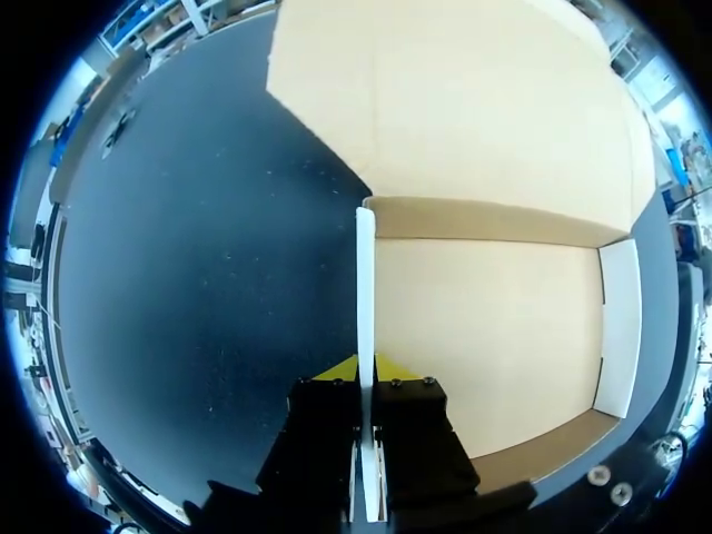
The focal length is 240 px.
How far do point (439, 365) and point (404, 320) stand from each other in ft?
0.105

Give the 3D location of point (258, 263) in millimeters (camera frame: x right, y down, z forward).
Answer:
(-60, -7, 120)

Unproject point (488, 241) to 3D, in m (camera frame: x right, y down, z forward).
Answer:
(0.070, -0.019, 0.121)

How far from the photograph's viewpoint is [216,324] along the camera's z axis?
11.6 centimetres

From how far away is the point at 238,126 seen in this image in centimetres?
13.3

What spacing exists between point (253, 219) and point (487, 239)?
137 millimetres

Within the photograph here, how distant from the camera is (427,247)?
0.401 feet

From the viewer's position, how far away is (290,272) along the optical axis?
0.120m

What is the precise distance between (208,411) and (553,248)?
0.832 ft

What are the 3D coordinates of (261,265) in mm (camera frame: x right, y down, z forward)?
(-58, -5, 120)

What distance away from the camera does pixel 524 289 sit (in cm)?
11.8

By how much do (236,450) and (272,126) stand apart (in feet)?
0.739

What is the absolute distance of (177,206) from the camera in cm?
12.6

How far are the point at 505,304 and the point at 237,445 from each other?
0.191m

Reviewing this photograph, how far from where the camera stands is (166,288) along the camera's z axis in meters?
0.119

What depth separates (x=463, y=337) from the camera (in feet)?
0.382

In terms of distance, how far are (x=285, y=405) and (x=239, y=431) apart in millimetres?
43

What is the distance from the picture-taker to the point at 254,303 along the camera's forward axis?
0.118 m
